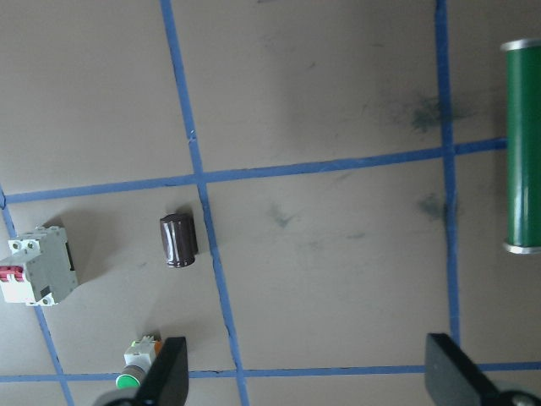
the capacitor seen at (177, 226) - width (centimeters) = 3.3
the capacitor seen at (177, 226) size along longest axis (centimeters) = 5.6
the capacitor seen at (177, 226) z distance from camera (centimeters) = 39.3
